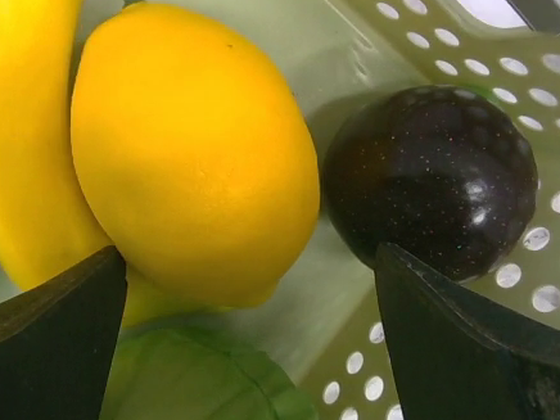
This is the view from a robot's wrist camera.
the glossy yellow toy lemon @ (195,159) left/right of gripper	left
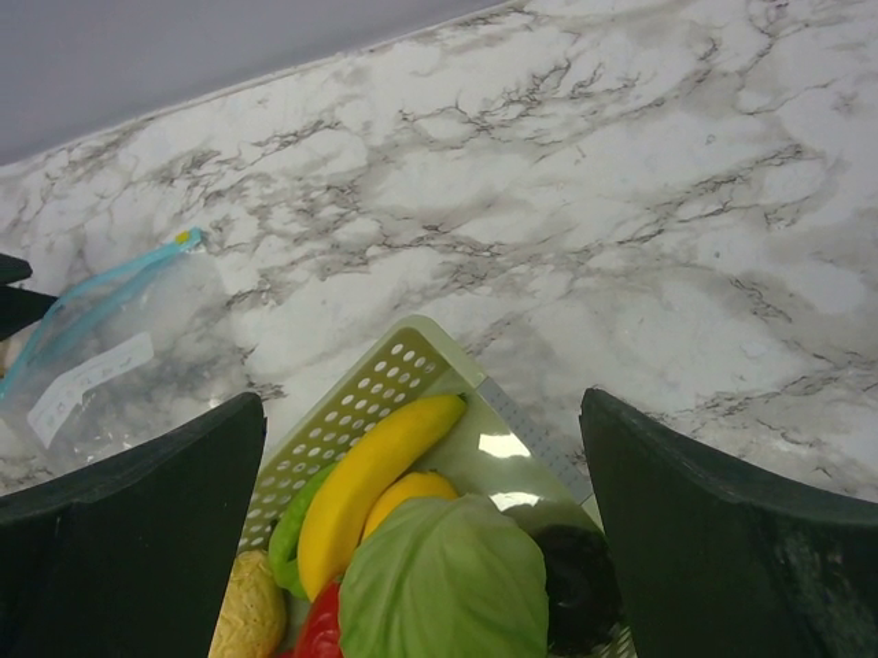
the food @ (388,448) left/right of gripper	left
